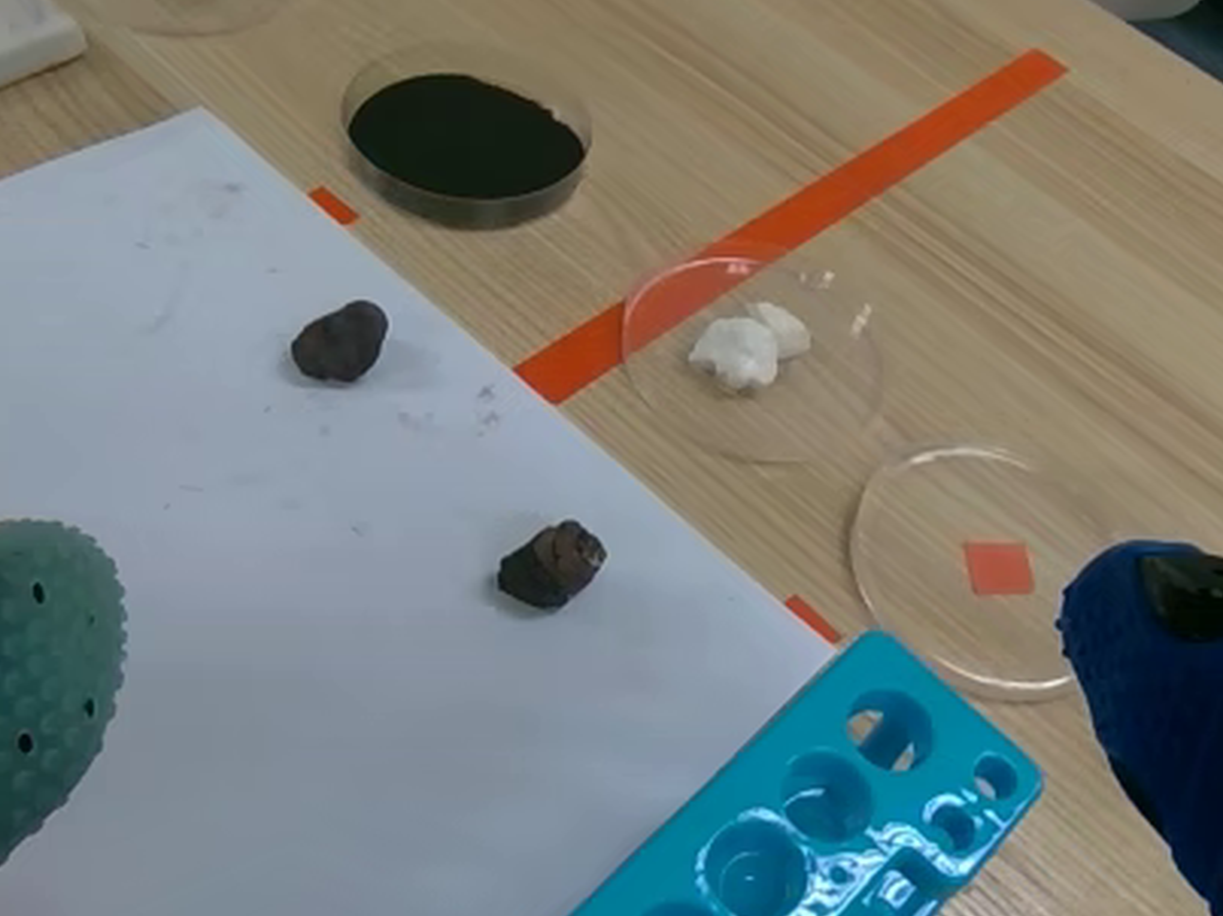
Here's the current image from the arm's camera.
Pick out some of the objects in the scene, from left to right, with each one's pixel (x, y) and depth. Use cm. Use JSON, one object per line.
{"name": "dark rock", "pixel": [344, 344], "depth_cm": 35.4}
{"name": "petri dish with black powder", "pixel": [468, 138], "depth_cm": 43.2}
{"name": "dark rock", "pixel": [547, 571], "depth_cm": 32.3}
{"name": "white rock", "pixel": [738, 353], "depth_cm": 38.8}
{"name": "white rock", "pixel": [790, 338], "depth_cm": 40.2}
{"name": "clear petri dish", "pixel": [820, 401], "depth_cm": 40.1}
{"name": "clear petri dish", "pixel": [963, 553], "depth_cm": 37.8}

